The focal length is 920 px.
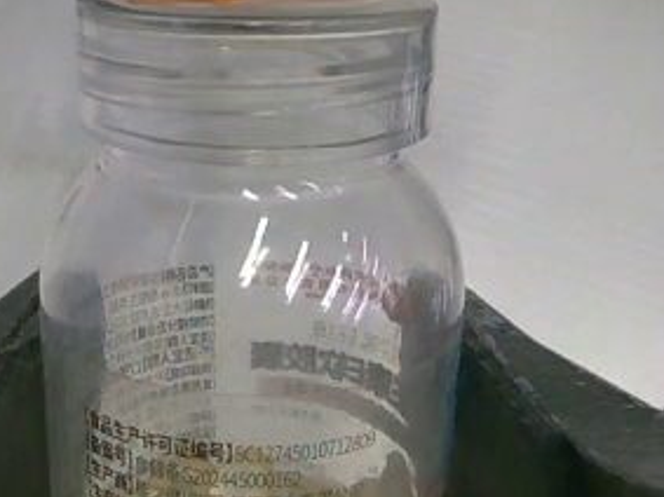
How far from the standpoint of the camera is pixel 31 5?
34.3 centimetres

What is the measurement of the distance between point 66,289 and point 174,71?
0.029 meters

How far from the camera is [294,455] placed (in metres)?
0.094

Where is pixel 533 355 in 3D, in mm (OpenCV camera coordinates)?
(22, 12, 107)

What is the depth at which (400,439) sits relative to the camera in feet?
0.327

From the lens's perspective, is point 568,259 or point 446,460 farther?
point 568,259

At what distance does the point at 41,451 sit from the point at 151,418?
2.6cm

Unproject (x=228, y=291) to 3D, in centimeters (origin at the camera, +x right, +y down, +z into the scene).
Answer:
(-1.0, 0.4, 9.1)

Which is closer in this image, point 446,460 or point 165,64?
point 165,64

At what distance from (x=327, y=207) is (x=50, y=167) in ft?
0.820

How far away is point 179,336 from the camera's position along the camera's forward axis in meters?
0.092

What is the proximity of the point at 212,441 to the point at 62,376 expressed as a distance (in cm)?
2.1

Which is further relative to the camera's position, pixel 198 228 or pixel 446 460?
pixel 446 460

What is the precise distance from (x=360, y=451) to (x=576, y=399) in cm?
2.2

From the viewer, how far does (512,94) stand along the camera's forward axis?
336mm

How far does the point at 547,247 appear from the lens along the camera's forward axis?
1.040 ft

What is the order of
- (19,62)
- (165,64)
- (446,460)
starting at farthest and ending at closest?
(19,62) → (446,460) → (165,64)

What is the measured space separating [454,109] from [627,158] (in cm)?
6.2

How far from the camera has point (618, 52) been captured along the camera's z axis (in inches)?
13.54

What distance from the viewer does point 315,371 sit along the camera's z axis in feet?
0.304

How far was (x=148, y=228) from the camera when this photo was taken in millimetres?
92

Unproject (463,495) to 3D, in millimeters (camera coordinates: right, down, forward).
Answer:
(15, 29, 113)

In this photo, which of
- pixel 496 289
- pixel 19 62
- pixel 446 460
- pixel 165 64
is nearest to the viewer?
pixel 165 64
